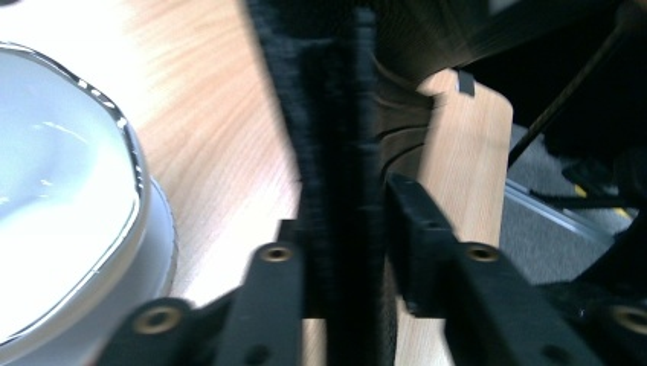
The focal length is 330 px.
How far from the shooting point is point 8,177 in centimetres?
17.9

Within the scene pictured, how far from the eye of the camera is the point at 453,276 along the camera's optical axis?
0.226 feet

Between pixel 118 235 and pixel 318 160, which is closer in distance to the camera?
pixel 318 160

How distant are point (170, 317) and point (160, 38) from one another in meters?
0.341

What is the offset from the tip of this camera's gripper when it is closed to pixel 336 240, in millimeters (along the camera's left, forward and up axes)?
(7, -37, -6)

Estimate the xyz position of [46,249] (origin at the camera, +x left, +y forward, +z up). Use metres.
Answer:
(0.151, 0.179, -0.036)

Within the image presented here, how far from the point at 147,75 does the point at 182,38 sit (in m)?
0.067

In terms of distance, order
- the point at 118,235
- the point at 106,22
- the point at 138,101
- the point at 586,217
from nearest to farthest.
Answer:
1. the point at 118,235
2. the point at 138,101
3. the point at 106,22
4. the point at 586,217

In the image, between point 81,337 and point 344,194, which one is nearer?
point 344,194

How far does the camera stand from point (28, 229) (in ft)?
0.592

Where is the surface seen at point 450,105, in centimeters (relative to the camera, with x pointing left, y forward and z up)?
(-14.7, 38.2, 8.9)

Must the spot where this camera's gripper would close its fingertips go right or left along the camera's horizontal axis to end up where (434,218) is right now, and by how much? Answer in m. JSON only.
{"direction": "right", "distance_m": 0.017}

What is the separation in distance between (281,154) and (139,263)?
0.133 meters

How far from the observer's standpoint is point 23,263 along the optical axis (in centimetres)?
17.3

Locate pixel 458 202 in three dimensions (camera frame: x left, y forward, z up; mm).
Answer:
(-120, 295, -17)

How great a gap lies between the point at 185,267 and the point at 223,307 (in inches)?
6.15

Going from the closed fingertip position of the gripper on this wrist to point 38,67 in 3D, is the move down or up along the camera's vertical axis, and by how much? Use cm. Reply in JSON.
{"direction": "up", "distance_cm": 5.9}

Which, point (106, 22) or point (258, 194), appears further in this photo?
point (106, 22)

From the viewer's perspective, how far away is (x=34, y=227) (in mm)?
182

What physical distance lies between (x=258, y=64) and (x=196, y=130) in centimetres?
11.1

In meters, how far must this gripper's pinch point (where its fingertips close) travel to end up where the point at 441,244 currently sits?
0.044

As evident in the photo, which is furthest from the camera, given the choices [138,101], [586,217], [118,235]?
[586,217]

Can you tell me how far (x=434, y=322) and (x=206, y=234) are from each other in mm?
165

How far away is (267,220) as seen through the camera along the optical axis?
23.9 cm

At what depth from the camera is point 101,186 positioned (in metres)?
0.190

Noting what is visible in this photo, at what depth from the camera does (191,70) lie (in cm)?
31.0

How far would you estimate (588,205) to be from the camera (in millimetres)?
1195
